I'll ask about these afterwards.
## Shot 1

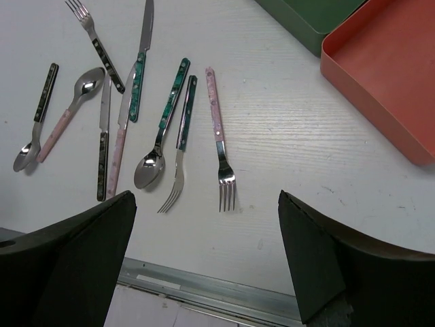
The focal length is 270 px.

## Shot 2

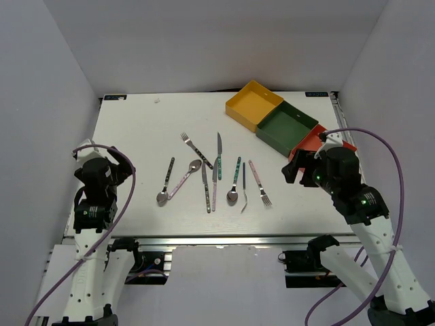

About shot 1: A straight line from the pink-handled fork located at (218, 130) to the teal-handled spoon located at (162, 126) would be eighty-eight millimetres long.
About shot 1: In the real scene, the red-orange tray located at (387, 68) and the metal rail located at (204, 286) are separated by three hundred seventy-seven millimetres, point to point.
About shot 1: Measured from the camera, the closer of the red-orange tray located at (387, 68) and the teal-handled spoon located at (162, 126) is the red-orange tray.
